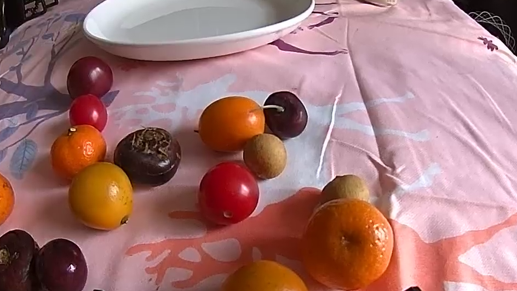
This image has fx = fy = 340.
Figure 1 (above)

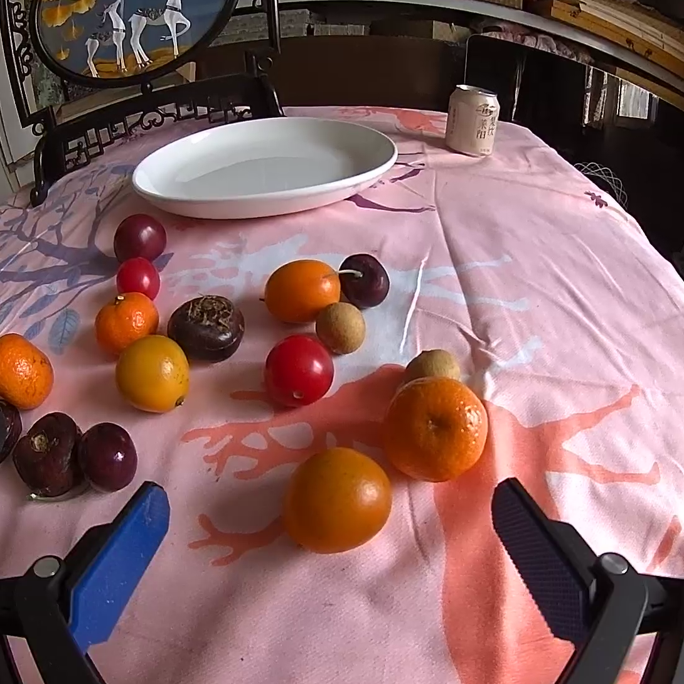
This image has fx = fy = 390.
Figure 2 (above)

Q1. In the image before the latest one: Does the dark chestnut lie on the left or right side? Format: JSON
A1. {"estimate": "left"}

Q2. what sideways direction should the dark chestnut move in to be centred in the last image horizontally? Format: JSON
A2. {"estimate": "right"}

